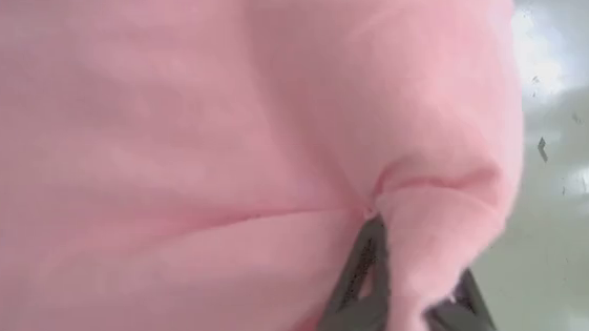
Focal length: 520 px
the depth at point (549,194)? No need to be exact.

1.25 meters

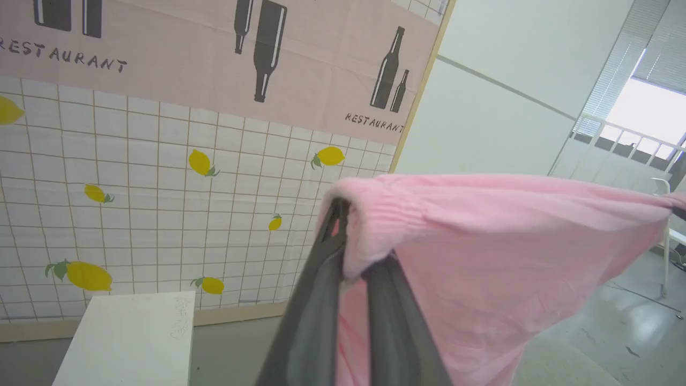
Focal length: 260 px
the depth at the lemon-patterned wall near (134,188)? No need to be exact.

0.51 meters

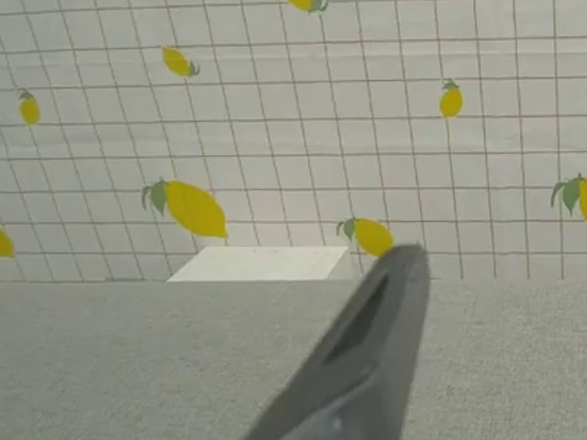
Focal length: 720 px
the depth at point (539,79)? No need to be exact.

0.86 meters

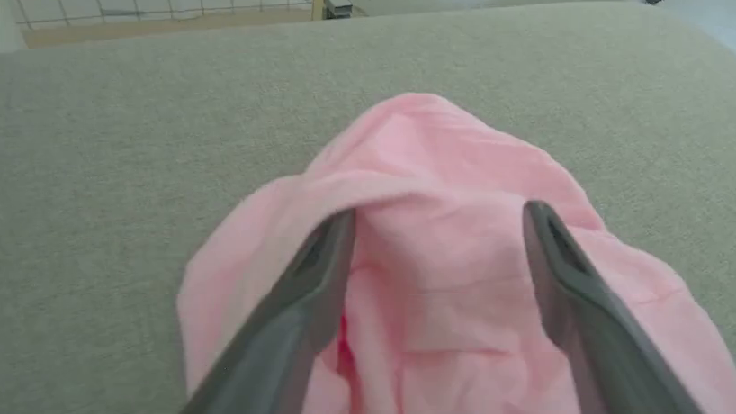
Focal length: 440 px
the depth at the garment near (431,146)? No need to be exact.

0.21 meters

